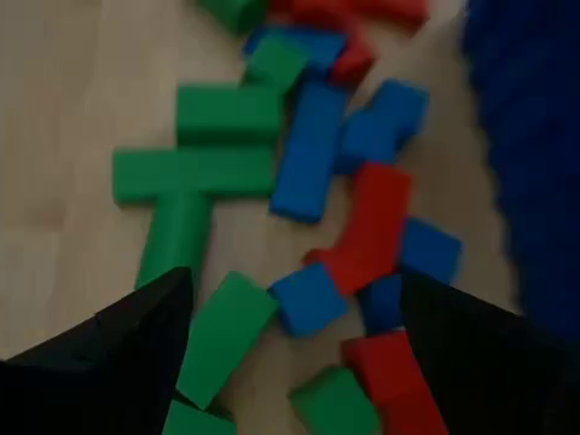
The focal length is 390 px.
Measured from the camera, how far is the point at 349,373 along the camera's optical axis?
197 mm

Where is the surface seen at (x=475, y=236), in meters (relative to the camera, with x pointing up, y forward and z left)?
(-0.012, 0.267, -0.121)

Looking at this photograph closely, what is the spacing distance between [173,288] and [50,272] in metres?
0.152

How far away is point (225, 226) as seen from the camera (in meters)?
0.231

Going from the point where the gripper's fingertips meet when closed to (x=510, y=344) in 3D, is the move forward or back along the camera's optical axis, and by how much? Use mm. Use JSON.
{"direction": "back", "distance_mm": 41}

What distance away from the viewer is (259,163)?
231 millimetres

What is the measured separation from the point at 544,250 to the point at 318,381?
0.146 m

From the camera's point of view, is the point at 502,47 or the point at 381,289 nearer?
the point at 381,289

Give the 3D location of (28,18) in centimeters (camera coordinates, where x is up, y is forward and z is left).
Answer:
(12.9, 23.9, 16.9)

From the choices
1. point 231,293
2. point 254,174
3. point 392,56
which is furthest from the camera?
point 392,56

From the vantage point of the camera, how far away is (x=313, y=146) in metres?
0.241

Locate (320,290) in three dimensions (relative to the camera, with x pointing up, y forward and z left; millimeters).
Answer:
(-38, 205, -16)

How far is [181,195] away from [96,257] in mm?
60

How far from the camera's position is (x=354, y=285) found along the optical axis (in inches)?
8.25

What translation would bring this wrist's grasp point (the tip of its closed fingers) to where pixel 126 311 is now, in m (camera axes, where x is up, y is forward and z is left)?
(0.000, -0.034, 0.034)

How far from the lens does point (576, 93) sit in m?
0.209

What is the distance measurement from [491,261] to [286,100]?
168mm

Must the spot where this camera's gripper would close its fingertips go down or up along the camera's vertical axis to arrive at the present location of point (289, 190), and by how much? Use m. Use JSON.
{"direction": "up", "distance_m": 0.035}

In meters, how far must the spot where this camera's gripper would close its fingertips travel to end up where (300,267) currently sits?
0.125

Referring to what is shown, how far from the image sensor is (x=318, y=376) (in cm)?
21.0

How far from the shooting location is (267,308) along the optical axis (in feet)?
0.637

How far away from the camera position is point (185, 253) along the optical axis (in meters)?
0.198

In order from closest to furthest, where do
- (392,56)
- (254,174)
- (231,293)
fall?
1. (231,293)
2. (254,174)
3. (392,56)

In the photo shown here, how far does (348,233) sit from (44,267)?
16.6 cm

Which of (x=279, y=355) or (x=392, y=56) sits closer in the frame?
(x=279, y=355)

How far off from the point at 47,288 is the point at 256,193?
125 millimetres

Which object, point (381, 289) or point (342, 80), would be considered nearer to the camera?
point (381, 289)
